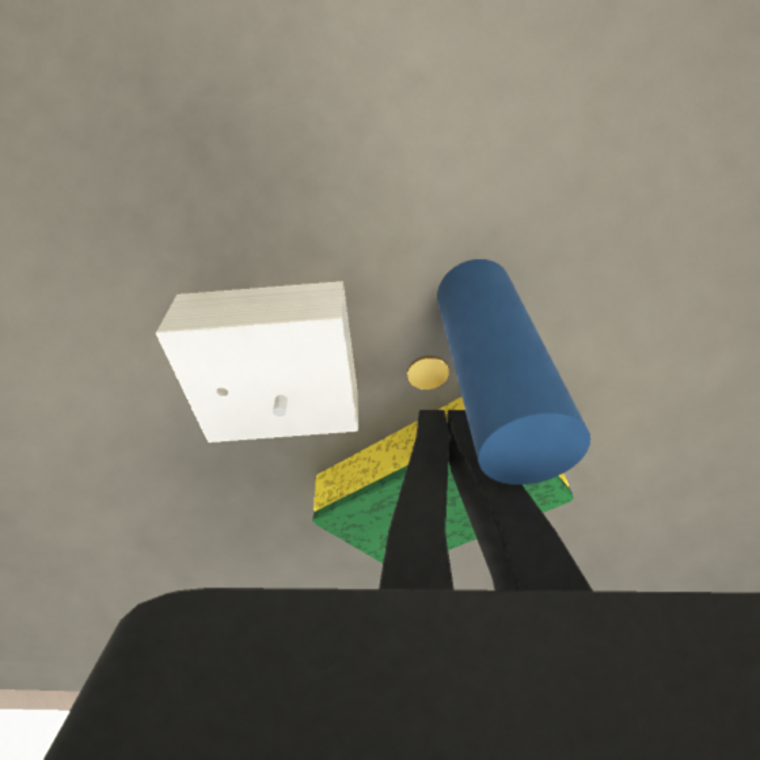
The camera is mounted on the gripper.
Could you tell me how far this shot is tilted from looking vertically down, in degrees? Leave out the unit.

42

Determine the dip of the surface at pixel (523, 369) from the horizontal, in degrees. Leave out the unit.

90

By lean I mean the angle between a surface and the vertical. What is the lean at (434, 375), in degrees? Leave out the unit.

90

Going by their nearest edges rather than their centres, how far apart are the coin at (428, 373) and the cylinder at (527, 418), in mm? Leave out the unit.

19

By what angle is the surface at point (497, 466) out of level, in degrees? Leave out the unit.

0

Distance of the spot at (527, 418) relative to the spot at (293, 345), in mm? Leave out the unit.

84

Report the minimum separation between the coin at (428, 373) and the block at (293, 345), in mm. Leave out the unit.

23

